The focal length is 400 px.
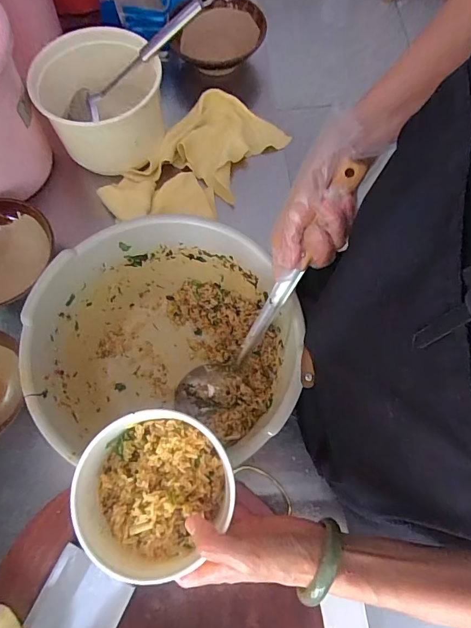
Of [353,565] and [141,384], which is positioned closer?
[353,565]

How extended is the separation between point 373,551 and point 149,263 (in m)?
0.434

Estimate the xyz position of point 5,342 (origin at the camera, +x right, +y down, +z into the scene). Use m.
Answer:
(-0.327, 0.043, 0.568)

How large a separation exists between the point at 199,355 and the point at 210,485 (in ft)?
0.870

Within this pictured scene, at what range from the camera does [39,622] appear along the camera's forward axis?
1.462ft

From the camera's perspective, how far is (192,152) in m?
0.721

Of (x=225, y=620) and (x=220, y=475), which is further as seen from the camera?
(x=225, y=620)

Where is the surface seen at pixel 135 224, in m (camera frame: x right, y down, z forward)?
(-0.126, -0.111, 0.513)

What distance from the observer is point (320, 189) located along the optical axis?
38.4 cm

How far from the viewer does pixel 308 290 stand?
0.465 m

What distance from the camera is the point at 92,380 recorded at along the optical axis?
0.560 metres

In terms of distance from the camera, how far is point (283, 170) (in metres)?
0.821

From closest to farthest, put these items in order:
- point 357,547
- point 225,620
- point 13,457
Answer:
point 357,547 < point 225,620 < point 13,457

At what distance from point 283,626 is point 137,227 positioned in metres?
0.505

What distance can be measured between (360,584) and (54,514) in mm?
377

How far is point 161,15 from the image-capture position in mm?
782

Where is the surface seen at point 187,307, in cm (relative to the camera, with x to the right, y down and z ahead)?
(-7.3, -0.7, 61.5)

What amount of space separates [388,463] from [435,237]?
139 millimetres

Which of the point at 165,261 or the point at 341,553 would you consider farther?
the point at 165,261

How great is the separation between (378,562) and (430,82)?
1.379 ft

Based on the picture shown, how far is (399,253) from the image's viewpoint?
234 mm

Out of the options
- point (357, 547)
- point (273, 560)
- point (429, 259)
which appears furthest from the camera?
point (357, 547)

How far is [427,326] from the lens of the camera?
20.8cm
